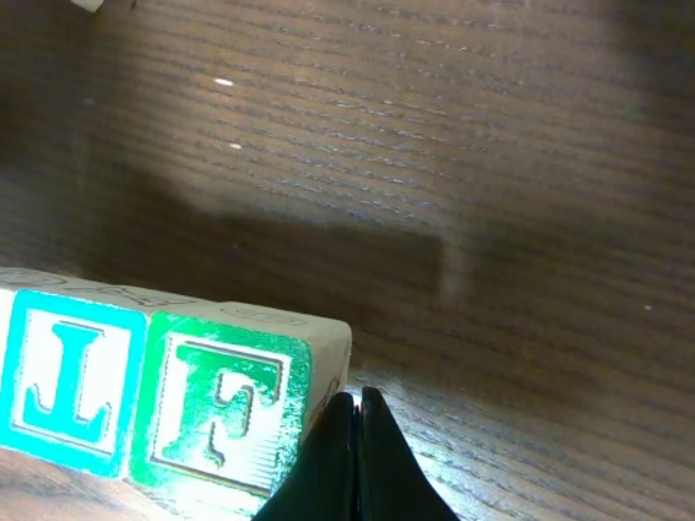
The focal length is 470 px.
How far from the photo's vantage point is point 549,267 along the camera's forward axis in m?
0.11

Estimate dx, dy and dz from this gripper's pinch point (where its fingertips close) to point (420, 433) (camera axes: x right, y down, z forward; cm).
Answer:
(1.9, 0.8, 2.1)

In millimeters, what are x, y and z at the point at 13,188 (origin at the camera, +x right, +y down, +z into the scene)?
(-103, -22, 143)

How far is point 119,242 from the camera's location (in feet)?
0.44

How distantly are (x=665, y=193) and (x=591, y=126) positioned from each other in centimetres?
2.1

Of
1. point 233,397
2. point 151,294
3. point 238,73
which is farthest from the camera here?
point 238,73

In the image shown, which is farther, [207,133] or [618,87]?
[207,133]

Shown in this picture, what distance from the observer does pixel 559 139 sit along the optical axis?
10.5 centimetres

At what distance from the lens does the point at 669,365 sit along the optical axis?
102 millimetres

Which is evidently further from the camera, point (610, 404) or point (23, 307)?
point (610, 404)

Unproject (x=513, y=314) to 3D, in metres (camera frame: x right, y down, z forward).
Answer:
(0.038, 0.013, 0.109)

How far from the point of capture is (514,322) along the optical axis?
10.9 centimetres

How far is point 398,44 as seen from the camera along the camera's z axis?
113 mm

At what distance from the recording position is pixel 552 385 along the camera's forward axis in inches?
4.24

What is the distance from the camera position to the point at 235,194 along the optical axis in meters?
0.12

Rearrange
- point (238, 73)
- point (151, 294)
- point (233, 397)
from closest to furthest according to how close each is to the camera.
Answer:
point (233, 397)
point (151, 294)
point (238, 73)

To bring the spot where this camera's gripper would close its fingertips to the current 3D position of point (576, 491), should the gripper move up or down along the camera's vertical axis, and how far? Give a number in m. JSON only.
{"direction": "down", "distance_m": 0.018}

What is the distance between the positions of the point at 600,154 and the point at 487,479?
0.08 metres

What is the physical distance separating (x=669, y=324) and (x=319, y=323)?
0.08m

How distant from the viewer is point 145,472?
76 millimetres

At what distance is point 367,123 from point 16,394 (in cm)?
9.2

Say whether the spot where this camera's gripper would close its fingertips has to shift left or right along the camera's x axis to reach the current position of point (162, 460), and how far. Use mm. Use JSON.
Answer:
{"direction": "left", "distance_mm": 29}

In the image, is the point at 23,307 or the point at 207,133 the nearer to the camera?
the point at 23,307

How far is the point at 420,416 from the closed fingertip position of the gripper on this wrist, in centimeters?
2.8

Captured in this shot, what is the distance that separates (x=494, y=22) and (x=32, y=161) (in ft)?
0.45

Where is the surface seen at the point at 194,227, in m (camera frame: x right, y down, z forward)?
(-0.042, -0.009, 0.129)
